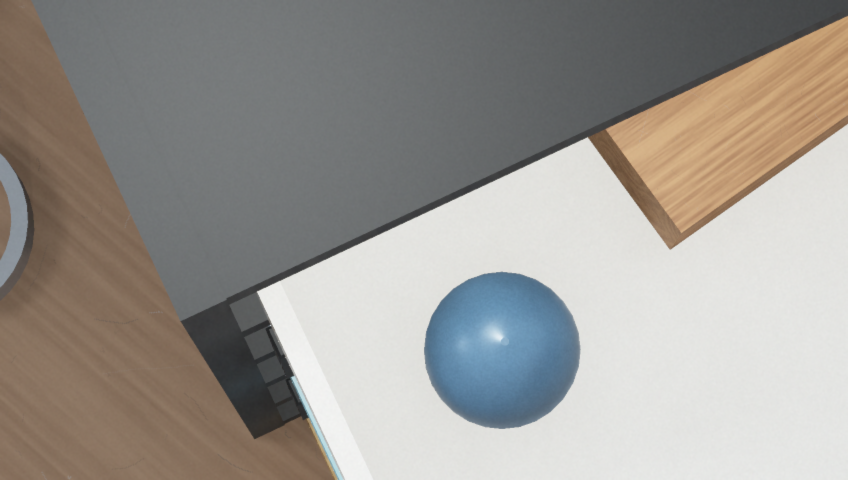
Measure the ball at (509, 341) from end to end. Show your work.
Physical size ≈ 5.1 cm
Edges: (447, 405), (556, 295)
Size in pixels = √((556 - 447)² + (405 - 295)²) = 155 px
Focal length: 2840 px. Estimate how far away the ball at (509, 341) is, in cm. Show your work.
Depth = focal length × physical size / size in pixels = 2840 × 5.1 / 155 = 93.4 cm
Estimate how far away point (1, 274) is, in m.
1.322
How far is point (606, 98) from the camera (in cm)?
89.1
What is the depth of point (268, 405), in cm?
122.3
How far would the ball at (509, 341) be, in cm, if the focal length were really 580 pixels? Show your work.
Depth = focal length × physical size / size in pixels = 580 × 5.1 / 155 = 19.1 cm
